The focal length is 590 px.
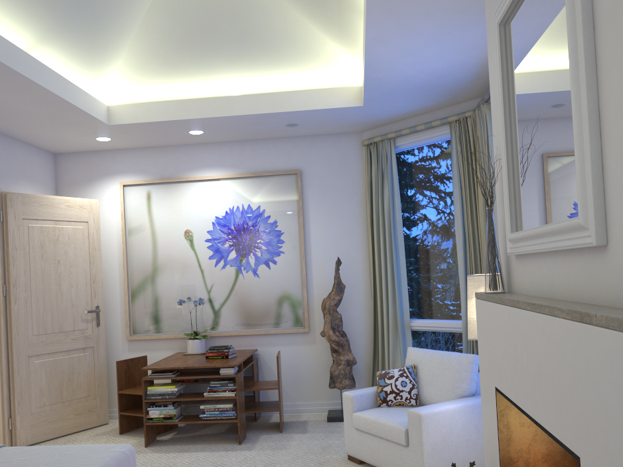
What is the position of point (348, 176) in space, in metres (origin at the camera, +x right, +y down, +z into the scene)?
(0.33, -0.51, 5.31)

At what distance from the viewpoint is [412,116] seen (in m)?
4.88

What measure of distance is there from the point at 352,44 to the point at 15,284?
10.4ft

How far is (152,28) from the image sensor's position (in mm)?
4233

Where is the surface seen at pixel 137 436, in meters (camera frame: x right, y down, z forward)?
(-1.42, 1.66, 4.71)

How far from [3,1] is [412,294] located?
3.54 m

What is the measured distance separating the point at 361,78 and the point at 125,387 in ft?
10.4

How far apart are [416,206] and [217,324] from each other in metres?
2.06

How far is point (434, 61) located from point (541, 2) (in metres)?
1.85

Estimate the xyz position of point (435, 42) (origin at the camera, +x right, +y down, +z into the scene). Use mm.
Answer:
(691, -1060, 3330)

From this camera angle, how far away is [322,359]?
5.22 meters

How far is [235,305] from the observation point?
209 inches

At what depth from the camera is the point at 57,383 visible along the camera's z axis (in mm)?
4822

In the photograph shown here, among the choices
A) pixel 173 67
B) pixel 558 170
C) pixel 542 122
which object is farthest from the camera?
pixel 173 67

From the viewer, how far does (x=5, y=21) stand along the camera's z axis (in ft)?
11.1

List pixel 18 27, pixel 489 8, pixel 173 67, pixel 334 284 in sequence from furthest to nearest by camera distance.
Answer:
pixel 334 284, pixel 173 67, pixel 18 27, pixel 489 8

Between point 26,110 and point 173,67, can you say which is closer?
point 26,110

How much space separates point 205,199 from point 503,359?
3.77 meters

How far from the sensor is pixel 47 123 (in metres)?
4.52

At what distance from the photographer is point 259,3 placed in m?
4.08

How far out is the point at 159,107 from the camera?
15.2ft

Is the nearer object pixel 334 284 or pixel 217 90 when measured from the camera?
pixel 217 90

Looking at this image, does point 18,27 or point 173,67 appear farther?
point 173,67
